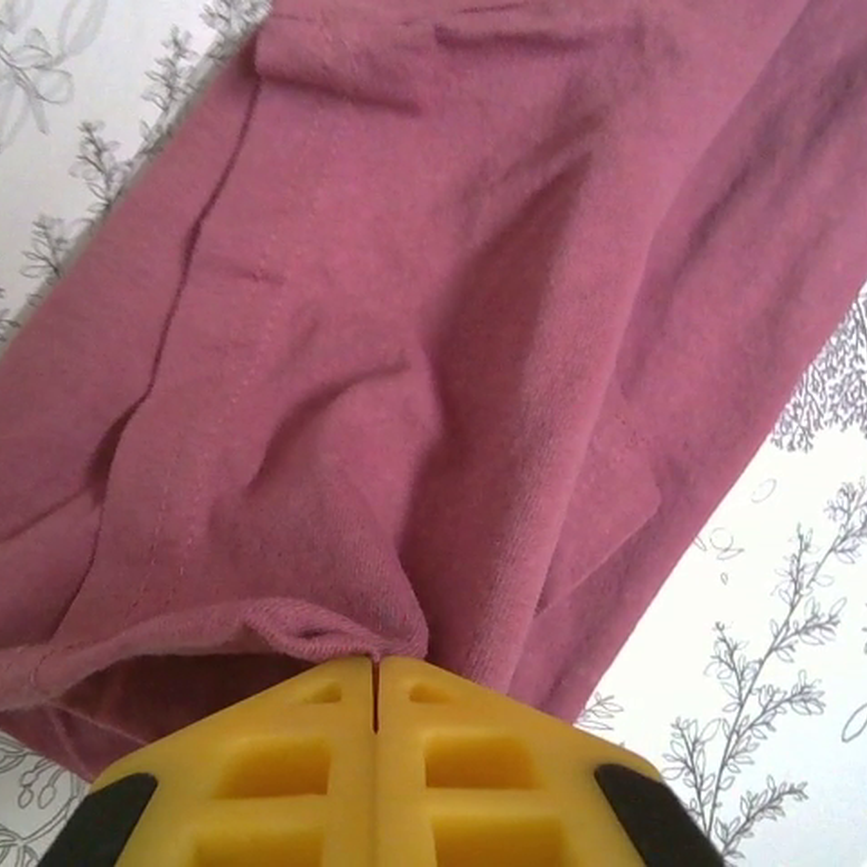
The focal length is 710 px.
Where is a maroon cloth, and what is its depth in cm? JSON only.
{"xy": [461, 298], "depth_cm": 16.2}
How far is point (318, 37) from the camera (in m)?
0.159
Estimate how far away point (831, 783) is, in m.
0.175
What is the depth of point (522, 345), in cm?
14.6
